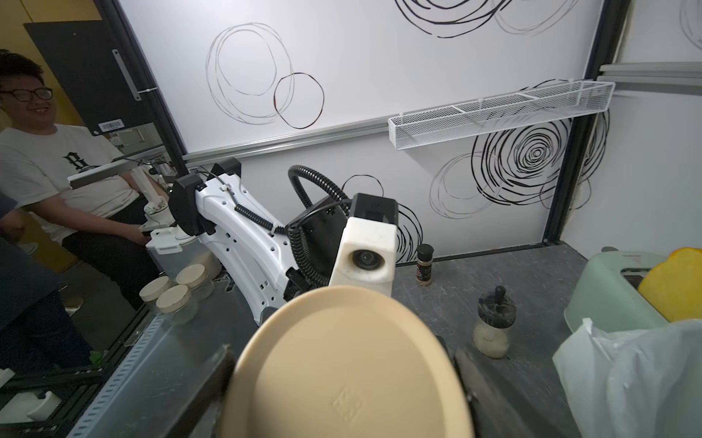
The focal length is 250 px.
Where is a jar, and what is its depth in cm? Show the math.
Position in the image: (193, 277)
Edge pixels: (184, 269), (211, 292)
Size in pixels = sqrt((211 - 184)^2 + (292 - 269)^2) = 35 px
Actual size ≈ 10.4 cm
Distance from the camera = focal length * actual size / size in pixels = 250 * 10.4 / 35 = 74.3 cm
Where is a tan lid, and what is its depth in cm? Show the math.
Position in the image: (344, 368)
Edge pixels: (237, 361), (450, 361)
Size in pixels = 450 - 237 = 213 px
Actual size ≈ 6.7 cm
Distance from the camera = focal length * actual size / size in pixels = 250 * 6.7 / 213 = 7.9 cm
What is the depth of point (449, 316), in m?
0.576
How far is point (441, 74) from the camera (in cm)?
57.0
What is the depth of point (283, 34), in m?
0.533
